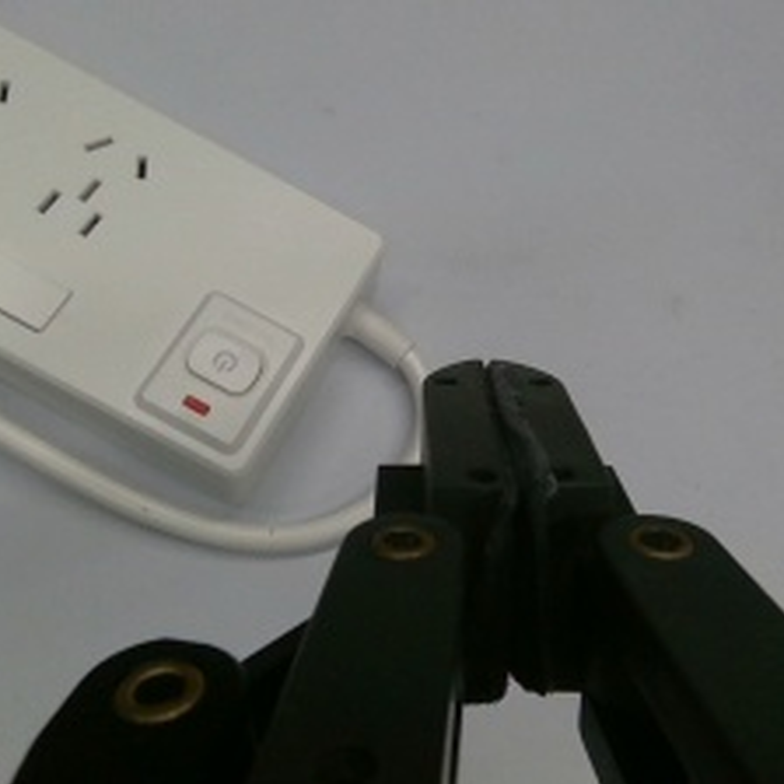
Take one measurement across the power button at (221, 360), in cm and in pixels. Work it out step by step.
Real size ≈ 1.9 cm
Opposite edges: (193, 346), (258, 379)
Size in pixels = sqrt((258 - 193)^2 + (379 - 346)^2) = 73 px
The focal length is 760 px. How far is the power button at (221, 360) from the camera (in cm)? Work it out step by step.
Distance from the camera = focal length * real size / size in pixels = 760 * 1.9 / 73 = 19.8 cm
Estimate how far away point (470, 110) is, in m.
0.281
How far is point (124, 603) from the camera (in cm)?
19.4
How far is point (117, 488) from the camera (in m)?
0.196
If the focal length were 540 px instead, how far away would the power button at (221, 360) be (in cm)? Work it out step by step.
Distance from the camera = focal length * real size / size in pixels = 540 * 1.9 / 73 = 14.1 cm
